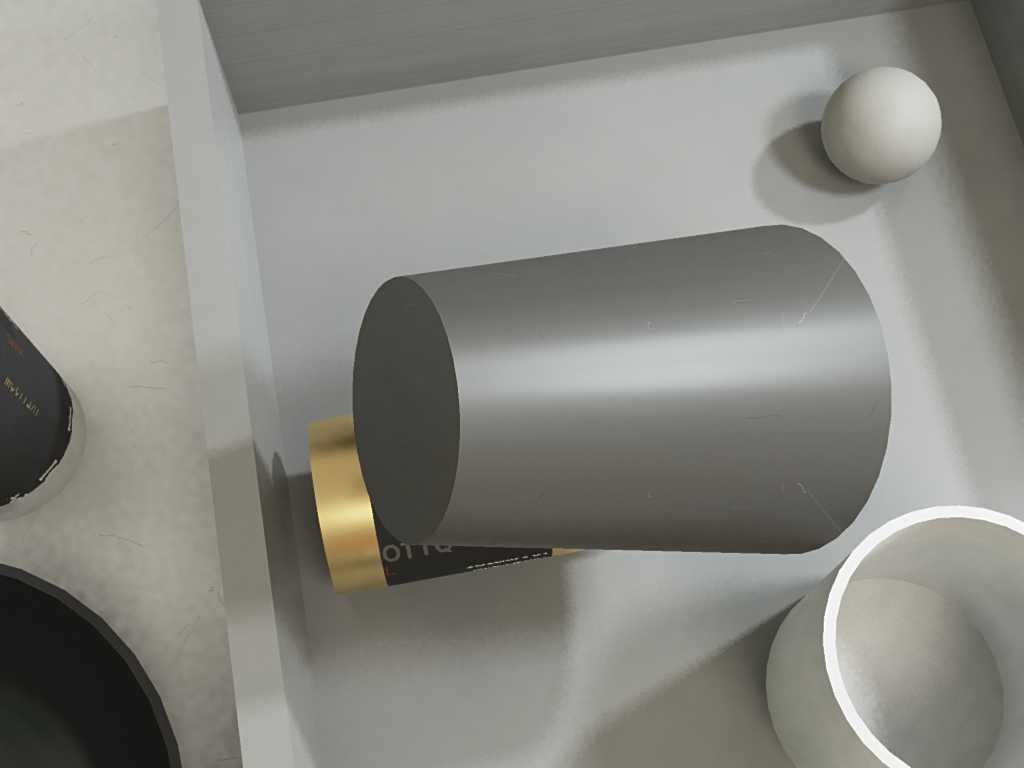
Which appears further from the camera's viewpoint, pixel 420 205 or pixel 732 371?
pixel 420 205

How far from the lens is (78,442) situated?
17.16 inches

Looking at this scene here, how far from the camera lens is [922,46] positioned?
1.626 ft

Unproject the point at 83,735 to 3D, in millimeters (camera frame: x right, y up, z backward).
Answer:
(-128, -105, -399)

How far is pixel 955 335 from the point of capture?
1.493 ft

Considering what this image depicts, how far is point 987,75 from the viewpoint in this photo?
1.612 ft

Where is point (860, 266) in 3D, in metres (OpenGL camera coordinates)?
(0.121, 0.041, -0.464)

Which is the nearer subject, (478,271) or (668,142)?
(478,271)

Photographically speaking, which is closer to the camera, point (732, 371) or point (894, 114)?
point (732, 371)

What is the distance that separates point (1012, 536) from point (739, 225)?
15.9 cm

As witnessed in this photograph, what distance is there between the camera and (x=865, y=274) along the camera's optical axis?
46.3 cm

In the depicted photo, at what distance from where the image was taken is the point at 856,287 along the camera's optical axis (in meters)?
0.328

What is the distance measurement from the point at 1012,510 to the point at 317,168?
0.263m

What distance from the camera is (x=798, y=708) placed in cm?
37.4

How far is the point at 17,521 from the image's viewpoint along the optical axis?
43.4 cm

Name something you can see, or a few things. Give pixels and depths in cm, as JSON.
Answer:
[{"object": "ball", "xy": [881, 125], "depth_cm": 44.2}]

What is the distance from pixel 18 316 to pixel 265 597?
0.559ft

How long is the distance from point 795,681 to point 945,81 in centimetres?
24.0
